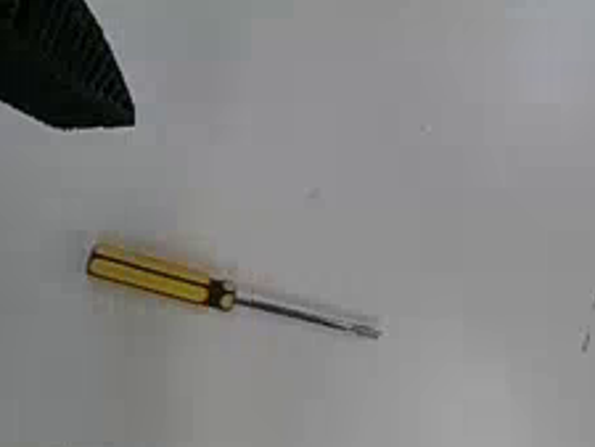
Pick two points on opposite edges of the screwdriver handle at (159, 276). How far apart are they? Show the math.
Real span ≈ 7.8 cm
Opposite edges: (91, 258), (237, 298)
Apparent span = sqrt((237 - 91)^2 + (298 - 258)^2) = 151 px
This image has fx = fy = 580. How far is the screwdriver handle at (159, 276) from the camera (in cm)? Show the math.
Distance from the camera = focal length * real span / apparent span = 580 * 7.8 / 151 = 30.0 cm
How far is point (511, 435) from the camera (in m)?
0.455
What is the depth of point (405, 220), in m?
0.375
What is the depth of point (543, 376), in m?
0.453
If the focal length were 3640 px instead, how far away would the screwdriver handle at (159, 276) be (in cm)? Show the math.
Distance from the camera = focal length * real span / apparent span = 3640 * 7.8 / 151 = 188.0 cm
